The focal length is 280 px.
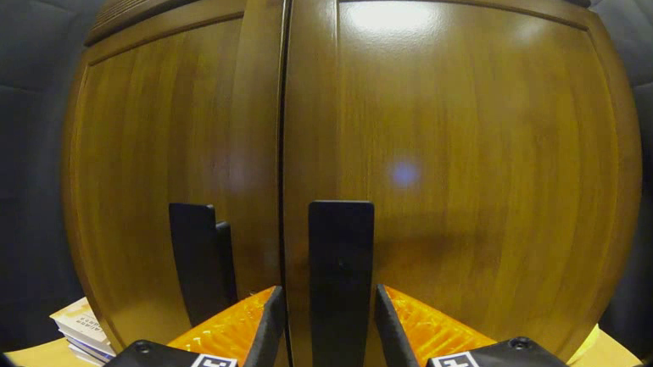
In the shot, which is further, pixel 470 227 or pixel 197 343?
pixel 470 227

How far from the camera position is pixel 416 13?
13.2cm

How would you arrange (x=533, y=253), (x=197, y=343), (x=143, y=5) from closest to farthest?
(x=197, y=343)
(x=533, y=253)
(x=143, y=5)

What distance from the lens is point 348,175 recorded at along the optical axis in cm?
14.7

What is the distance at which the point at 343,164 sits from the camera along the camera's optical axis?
14.8 centimetres

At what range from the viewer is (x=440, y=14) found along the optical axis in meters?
0.130

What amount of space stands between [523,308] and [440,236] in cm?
9.6

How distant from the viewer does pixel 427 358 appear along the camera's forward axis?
0.227ft

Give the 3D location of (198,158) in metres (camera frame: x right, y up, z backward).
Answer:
(-0.083, 0.018, -0.162)

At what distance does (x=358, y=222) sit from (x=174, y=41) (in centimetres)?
20.1

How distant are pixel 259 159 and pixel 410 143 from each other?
8.6 centimetres

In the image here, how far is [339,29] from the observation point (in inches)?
5.58

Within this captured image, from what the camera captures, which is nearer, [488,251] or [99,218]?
[488,251]

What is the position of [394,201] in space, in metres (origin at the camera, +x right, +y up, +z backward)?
(0.037, -0.011, -0.144)

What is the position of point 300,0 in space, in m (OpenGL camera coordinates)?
(-0.018, 0.139, -0.144)

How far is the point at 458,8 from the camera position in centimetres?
12.7

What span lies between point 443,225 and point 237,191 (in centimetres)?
12.1

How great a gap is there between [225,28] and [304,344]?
0.254 metres

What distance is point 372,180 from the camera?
14.5cm

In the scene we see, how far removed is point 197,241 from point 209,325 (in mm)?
51

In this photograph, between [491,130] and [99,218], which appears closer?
[491,130]

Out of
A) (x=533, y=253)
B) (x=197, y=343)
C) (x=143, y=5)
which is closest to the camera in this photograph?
(x=197, y=343)

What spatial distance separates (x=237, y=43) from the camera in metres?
0.154
